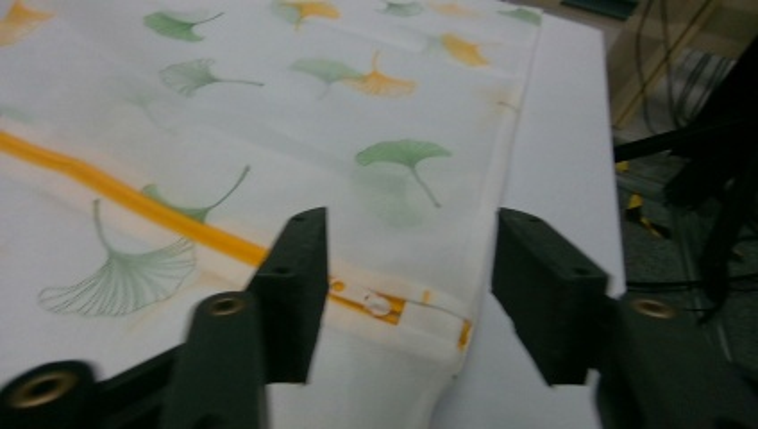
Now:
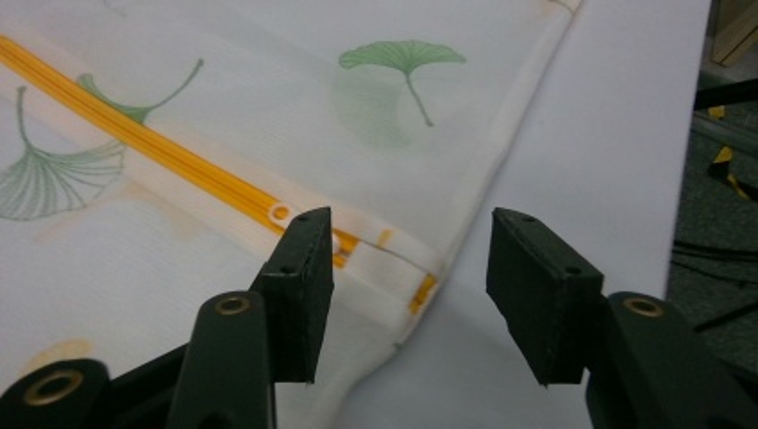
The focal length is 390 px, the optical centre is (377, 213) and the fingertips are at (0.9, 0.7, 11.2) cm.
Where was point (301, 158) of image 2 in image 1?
[341, 240]
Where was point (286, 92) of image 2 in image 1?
[319, 187]
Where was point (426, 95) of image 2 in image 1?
[430, 183]
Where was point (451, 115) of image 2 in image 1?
[450, 197]
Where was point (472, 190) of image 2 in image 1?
[479, 253]
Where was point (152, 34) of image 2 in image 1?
[199, 147]
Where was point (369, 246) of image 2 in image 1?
[415, 304]
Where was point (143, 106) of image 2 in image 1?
[202, 207]
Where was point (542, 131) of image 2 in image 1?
[517, 203]
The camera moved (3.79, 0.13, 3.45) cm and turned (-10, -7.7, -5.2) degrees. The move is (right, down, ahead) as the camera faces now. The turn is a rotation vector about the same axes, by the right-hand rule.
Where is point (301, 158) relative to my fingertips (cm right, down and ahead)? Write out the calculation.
Same point in image 1: (341, 240)
Lens distortion: small
With the camera's turn undone = (341, 240) rotated by (10, 7.7, 5.2) degrees = (394, 171)
Shift in x = 394 - 301 = 93 px
Pixels from centre = 394 - 377 = 17 px
Depth = (focal length * move right - pixels from centre * move ahead) / shift = (390 * 3.79 - 17 * 3.45) / 93 = (1478.1 - 58.65) / 93 = 1419.45 / 93 = 15.3 cm
Right of the camera = (x - centre x) * depth / focal length = (301 - 377) * 15.3 / 390 = -3.0 cm
Down from the camera = (y - centre y) * depth / focal length = (158 - 213) * 15.3 / 390 = -2.2 cm
From the fingertips = (right, down, depth) - fingertips = (-3.0, -2.2, 15.3) - (0.9, 0.7, 11.2) = (-3.9, -2.9, 4.1) cm
If I closed now, would that point be between the fingertips? no
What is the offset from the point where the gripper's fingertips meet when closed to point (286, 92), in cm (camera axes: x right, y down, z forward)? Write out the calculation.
Same point in image 1: (319, 187)
Lens distortion: small
With the camera's turn undone = (319, 187) rotated by (10, 7.7, 5.2) degrees = (377, 115)
Shift in x = 377 - 286 = 91 px
Pixels from centre = 377 - 377 = 0 px
Depth = (focal length * move right - pixels from centre * move ahead) / shift = (390 * 3.79 - 0 * 3.45) / 91 = (1478.1 - 0) / 91 = 1478.1 / 91 = 16.2 cm
Right of the camera = (x - centre x) * depth / focal length = (286 - 377) * 16.2 / 390 = -3.8 cm
Down from the camera = (y - centre y) * depth / focal length = (92 - 213) * 16.2 / 390 = -5.0 cm
From the fingertips = (right, down, depth) - fingertips = (-3.8, -5.0, 16.2) - (0.9, 0.7, 11.2) = (-4.7, -5.7, 5.0) cm
If I closed now, would that point be between the fingertips? no
